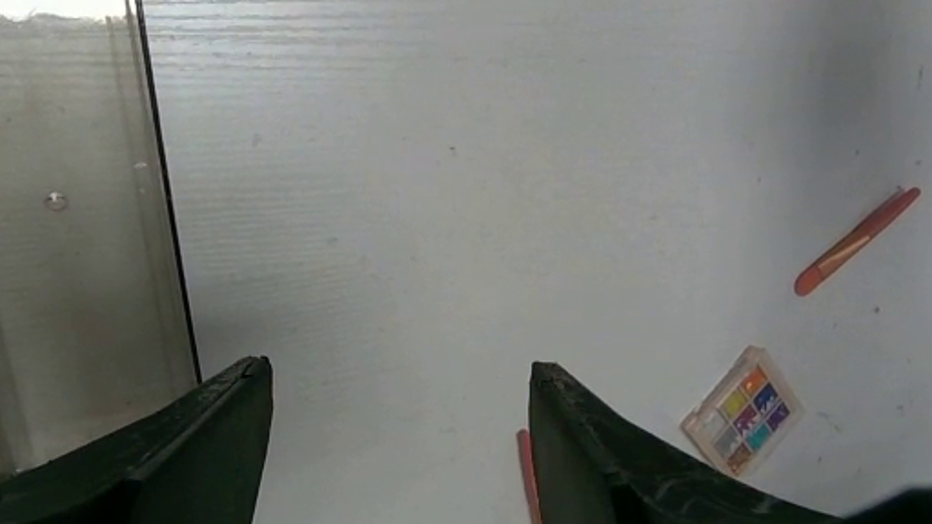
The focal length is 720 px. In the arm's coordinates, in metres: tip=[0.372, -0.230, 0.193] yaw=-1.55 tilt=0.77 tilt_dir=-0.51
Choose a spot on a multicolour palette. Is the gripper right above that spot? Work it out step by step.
Multicolour palette: pixel (738, 424)
Spot straight below the gripper: (233, 243)
Error right in the picture ~ 0.309 m
Error up in the picture ~ -0.139 m
Picture right, in the arm's axes = (cos(yaw), sin(yaw)) = (cos(-1.55), sin(-1.55)) = (0.021, -1.000)
Picture up, in the arm's axes = (-sin(yaw), cos(yaw)) = (1.000, 0.021)
Move = error right * picture right + error up * picture up = 0.309 * (0.021, -1.000) + (-0.139) * (1.000, 0.021) = (-0.133, -0.312) m
Target = tip + move = (0.372, -0.230) + (-0.133, -0.312) = (0.239, -0.542) m
Length of the move = sqrt((-0.133)**2 + (-0.312)**2) = 0.339 m
Lined up (within 0.02 m)? 0.339 >= 0.02, so no
